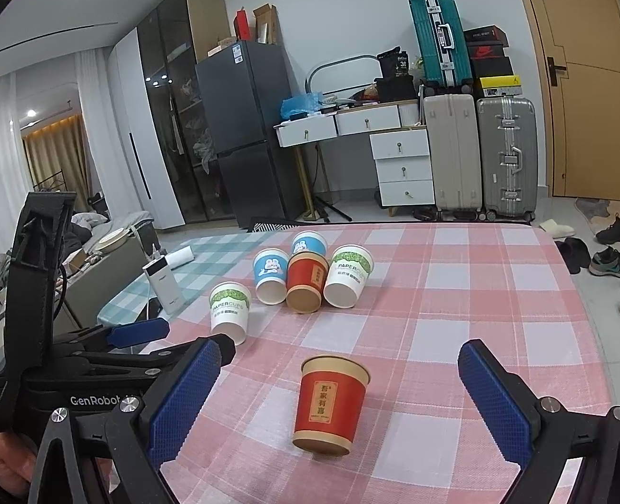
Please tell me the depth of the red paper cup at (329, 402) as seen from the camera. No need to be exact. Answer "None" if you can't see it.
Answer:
0.2 m.
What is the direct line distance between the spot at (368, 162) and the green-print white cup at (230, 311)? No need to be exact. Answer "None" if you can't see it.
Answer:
2.3 m.
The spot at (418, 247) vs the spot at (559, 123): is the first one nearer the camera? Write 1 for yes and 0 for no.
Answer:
1
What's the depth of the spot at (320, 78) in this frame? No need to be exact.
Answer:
2.2 m.
